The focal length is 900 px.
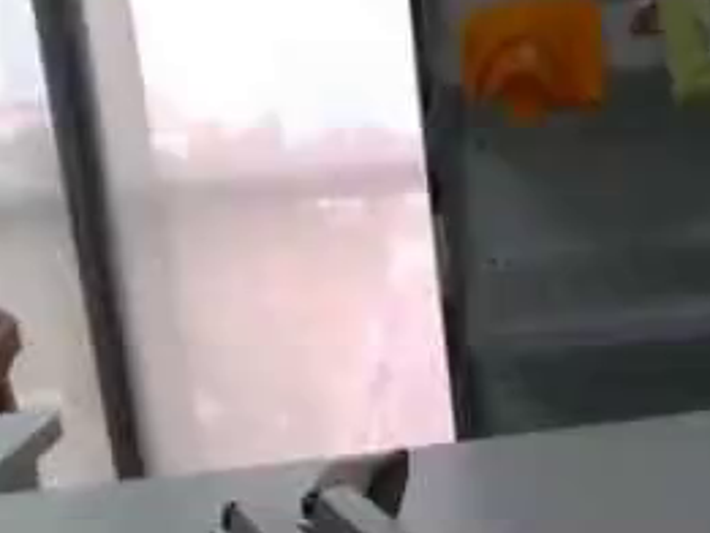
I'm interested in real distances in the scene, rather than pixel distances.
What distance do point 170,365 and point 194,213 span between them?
1.026 ft

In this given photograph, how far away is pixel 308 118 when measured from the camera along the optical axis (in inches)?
68.79

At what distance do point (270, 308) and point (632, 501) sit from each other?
4.430 feet

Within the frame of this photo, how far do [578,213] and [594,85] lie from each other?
17.46 inches

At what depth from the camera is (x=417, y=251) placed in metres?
1.75

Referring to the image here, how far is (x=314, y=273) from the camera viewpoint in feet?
5.91

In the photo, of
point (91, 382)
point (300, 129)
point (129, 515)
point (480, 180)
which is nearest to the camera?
point (129, 515)

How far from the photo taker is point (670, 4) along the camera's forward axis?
1103mm

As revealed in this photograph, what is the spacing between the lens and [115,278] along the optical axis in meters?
1.89

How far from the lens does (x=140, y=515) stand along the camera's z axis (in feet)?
2.08

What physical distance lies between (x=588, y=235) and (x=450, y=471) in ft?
3.23

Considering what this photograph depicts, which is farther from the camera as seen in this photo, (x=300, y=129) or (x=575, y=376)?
(x=300, y=129)

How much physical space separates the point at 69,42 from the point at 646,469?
5.080ft

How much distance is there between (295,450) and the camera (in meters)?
1.87

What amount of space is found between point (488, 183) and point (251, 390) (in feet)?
2.21

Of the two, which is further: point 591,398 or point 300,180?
point 300,180

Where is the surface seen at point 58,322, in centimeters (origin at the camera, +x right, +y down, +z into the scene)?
(-57.0, 10.9, 193.6)

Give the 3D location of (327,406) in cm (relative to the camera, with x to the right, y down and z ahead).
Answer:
(-4.4, 27.8, 184.0)

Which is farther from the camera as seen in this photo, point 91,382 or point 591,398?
point 91,382

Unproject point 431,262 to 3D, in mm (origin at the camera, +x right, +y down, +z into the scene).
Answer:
(154, -8, 1747)

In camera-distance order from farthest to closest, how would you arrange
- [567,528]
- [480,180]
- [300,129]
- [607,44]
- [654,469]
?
[300,129]
[480,180]
[607,44]
[654,469]
[567,528]

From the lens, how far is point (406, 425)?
5.964 ft

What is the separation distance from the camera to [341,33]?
1706 mm
